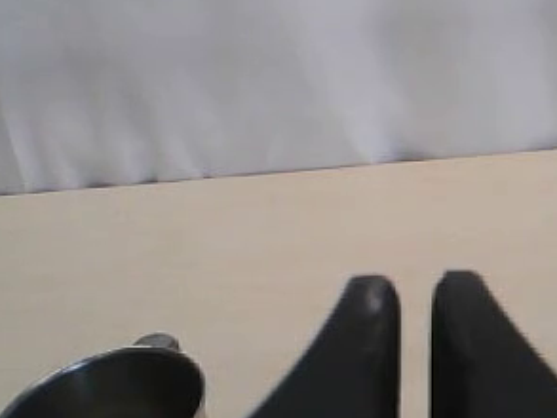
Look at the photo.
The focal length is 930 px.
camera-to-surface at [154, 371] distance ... 0.41 m.
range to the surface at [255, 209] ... 0.70 m.
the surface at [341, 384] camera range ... 0.09 m.
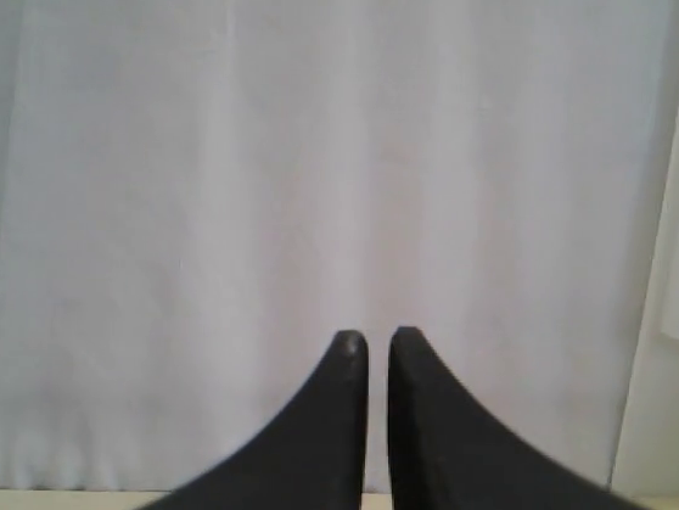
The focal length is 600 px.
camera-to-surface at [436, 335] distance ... 0.71 m.
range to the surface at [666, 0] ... 0.66 m.
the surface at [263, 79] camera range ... 0.66 m.
